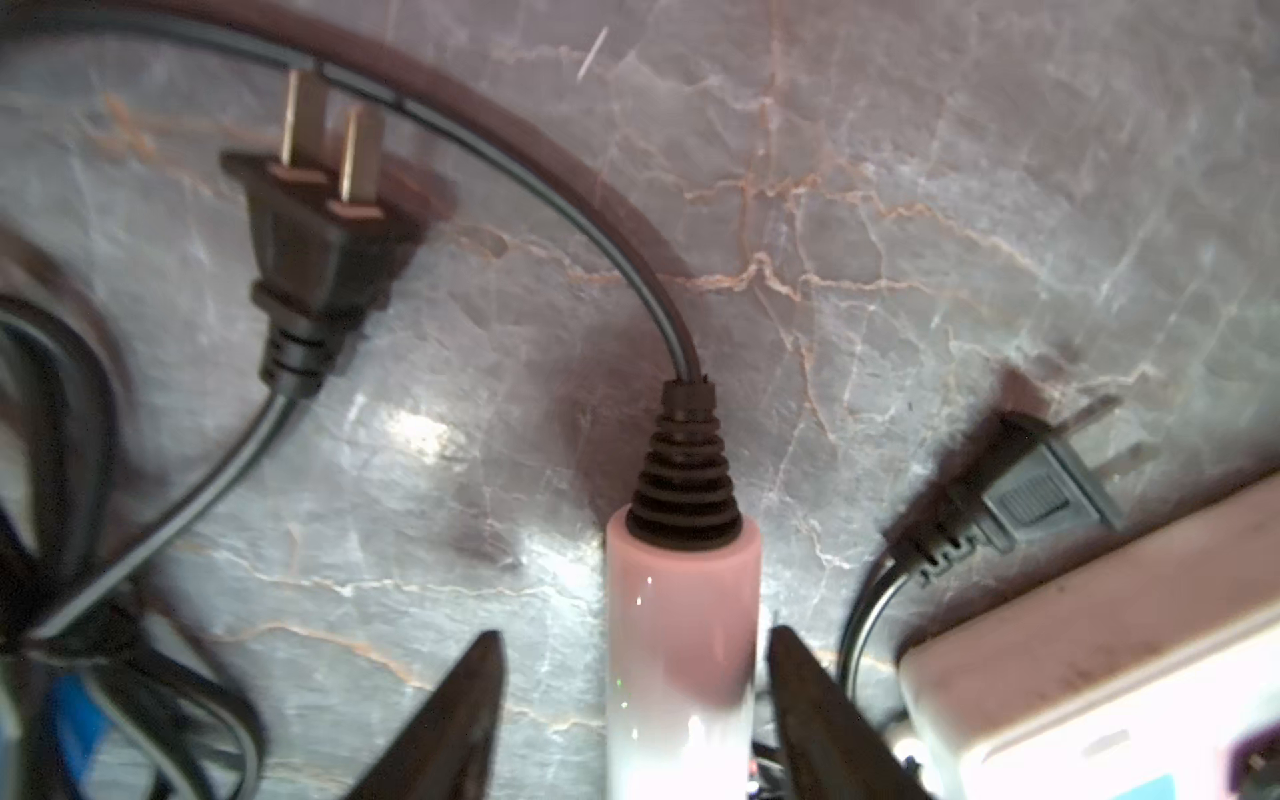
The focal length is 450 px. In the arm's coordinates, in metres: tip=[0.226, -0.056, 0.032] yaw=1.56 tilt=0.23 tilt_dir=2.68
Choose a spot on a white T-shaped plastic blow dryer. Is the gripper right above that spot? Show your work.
White T-shaped plastic blow dryer: pixel (682, 609)
Going straight down, the gripper lands at: (635, 651)
Error right in the picture ≈ 0.009 m
Error up in the picture ≈ 0.014 m
Picture right, in the arm's axes = (cos(yaw), sin(yaw)) = (cos(1.56), sin(1.56)) = (0.011, 1.000)
Picture up, in the arm's axes = (-sin(yaw), cos(yaw)) = (-1.000, 0.011)
Move = error right × picture right + error up × picture up = 0.009 × (0.011, 1.000) + 0.014 × (-1.000, 0.011) = (-0.014, 0.009) m
Target = tip + move = (0.226, -0.056) + (-0.014, 0.009) = (0.212, -0.047) m
Length of the move = √((-0.014)² + 0.009²) = 0.017 m
Lined up (within 0.02 m)? 0.017 < 0.02, so yes
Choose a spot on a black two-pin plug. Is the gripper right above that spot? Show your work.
Black two-pin plug: pixel (312, 229)
Going straight down, the gripper lands at: (635, 651)
Error right in the picture ≈ -0.054 m
Error up in the picture ≈ 0.079 m
Picture right, in the arm's axes = (cos(yaw), sin(yaw)) = (cos(1.56), sin(1.56)) = (0.011, 1.000)
Picture up, in the arm's axes = (-sin(yaw), cos(yaw)) = (-1.000, 0.011)
Move = error right × picture right + error up × picture up = -0.054 × (0.011, 1.000) + 0.079 × (-1.000, 0.011) = (-0.080, -0.053) m
Target = tip + move = (0.226, -0.056) + (-0.080, -0.053) = (0.146, -0.109) m
Length of the move = √((-0.080)² + (-0.053)²) = 0.096 m
Lined up (within 0.02 m)? 0.096 ≥ 0.02, so no
